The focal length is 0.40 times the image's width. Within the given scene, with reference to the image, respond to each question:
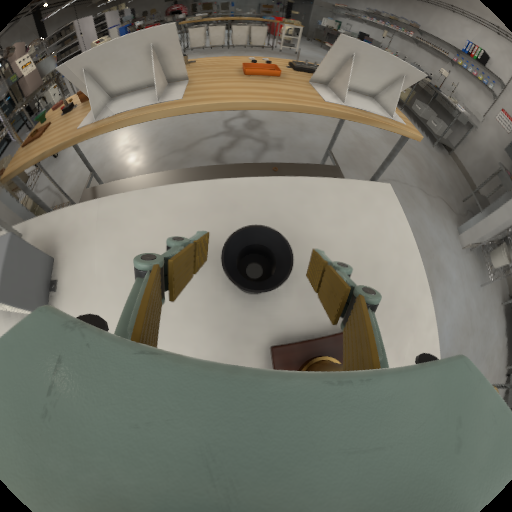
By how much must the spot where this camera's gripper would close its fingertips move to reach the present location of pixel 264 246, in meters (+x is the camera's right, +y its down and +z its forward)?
(0.008, -0.017, 0.069)

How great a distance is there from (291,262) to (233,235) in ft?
0.253

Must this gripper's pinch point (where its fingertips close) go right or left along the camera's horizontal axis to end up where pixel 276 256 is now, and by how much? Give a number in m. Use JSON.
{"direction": "right", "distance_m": 0.023}

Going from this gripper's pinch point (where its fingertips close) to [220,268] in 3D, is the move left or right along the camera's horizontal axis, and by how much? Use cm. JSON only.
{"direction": "left", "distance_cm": 5.6}

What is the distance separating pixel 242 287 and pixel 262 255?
0.085 meters

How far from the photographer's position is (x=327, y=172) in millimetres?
1280

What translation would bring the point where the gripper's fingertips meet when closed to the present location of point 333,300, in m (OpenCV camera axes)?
(0.055, 0.029, -0.056)

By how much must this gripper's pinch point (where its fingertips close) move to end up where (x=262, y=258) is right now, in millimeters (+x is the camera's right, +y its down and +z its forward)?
(6, -1, 98)

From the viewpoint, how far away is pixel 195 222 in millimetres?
328

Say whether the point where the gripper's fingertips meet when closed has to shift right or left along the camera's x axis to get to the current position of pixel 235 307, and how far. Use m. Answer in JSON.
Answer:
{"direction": "left", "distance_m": 0.032}

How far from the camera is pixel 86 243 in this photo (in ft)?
0.971

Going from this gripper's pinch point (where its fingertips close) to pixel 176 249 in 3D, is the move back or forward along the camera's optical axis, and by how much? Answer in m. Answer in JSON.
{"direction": "back", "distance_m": 0.050}

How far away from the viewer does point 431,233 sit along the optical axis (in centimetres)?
146.1

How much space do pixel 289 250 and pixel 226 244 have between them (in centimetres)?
7.6

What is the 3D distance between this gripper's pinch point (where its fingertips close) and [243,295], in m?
0.108

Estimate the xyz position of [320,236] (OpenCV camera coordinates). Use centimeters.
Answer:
(11.0, -3.3, 33.7)

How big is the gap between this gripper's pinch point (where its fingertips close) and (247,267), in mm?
109

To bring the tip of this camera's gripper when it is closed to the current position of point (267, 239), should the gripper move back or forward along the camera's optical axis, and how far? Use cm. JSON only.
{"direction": "forward", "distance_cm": 6.2}

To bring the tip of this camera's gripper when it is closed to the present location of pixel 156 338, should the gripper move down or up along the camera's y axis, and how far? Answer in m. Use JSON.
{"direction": "down", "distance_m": 0.039}

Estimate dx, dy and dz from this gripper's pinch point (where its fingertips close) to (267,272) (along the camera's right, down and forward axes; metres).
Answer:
(0.013, 0.019, 0.091)
